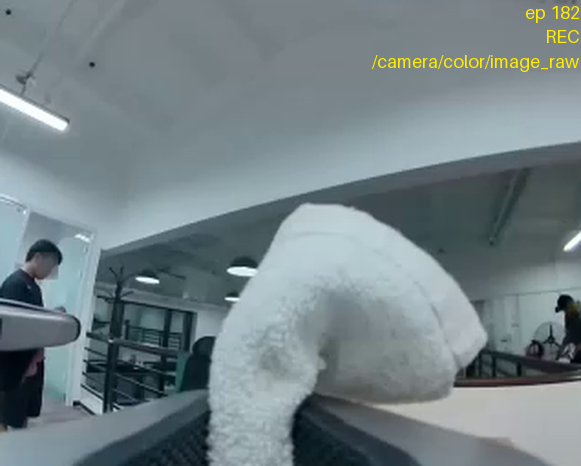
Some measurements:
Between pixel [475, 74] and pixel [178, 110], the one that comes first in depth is pixel [475, 74].
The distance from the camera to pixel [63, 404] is 7.8 ft.
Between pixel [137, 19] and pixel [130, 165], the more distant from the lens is pixel [130, 165].
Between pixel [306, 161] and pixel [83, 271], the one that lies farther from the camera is pixel [83, 271].
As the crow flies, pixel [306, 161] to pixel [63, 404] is 13.0 ft.
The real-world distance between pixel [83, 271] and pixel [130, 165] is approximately 5.6 ft.
